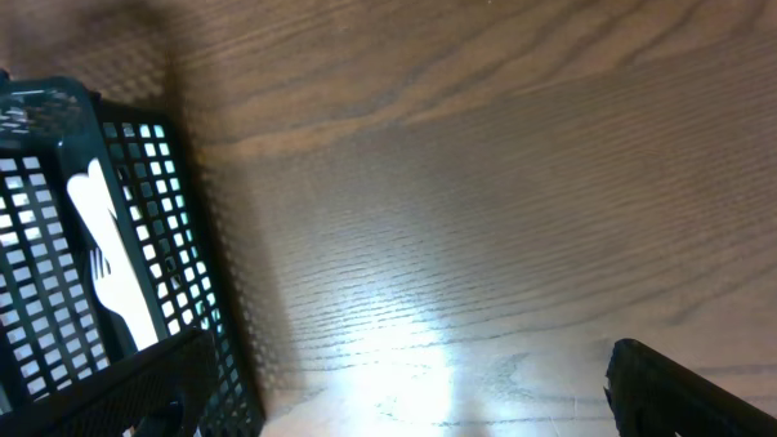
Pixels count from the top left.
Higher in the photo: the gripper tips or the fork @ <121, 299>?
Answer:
The fork @ <121, 299>.
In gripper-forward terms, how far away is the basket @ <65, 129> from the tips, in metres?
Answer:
0.219 m.
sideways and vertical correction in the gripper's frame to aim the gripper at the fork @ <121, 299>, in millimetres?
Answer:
225 mm to the left, 124 mm down.
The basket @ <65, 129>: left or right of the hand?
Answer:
Left.
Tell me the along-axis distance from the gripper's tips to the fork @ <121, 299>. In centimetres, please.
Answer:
19.3 cm.
